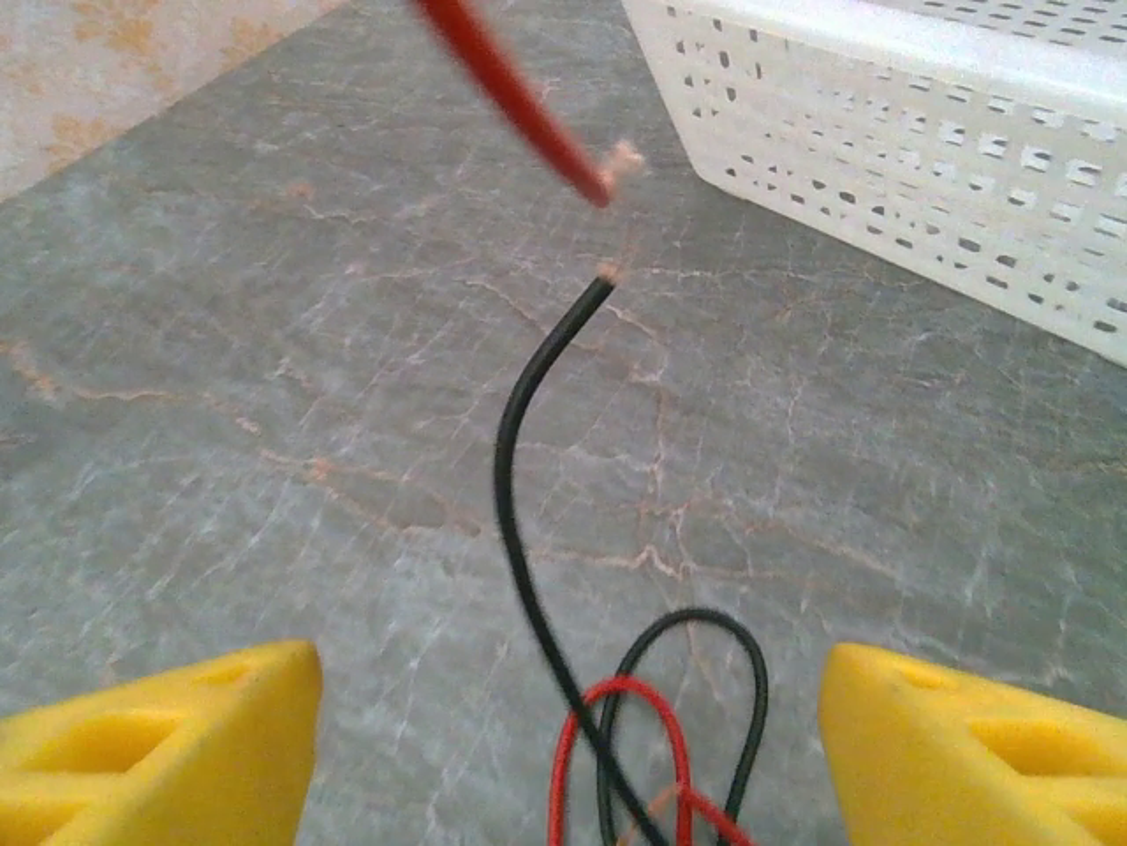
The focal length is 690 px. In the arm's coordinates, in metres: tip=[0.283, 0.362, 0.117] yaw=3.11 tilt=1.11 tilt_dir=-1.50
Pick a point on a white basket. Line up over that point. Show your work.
White basket: at (941, 133)
Where the gripper would land: (651, 791)
Offset right in the image: about 0.092 m
Offset up in the image: about 0.130 m
Image right, in the arm's axes = (cos(yaw), sin(yaw)) = (cos(3.11), sin(3.11)) = (-1.000, 0.032)
Image up, in the arm's axes = (-sin(yaw), cos(yaw)) = (-0.032, -1.000)
Move = offset right * image right + offset up * image up = 0.092 * (-1.000, 0.032) + 0.130 * (-0.032, -1.000) = (-0.096, -0.127) m
New position = tip + move = (0.283, 0.362) + (-0.096, -0.127) = (0.187, 0.235) m
Distance to move = sqrt((-0.096)^2 + (-0.127)^2) = 0.159 m
Already lined up (within 0.02 m)? 0.159 >= 0.02, so no
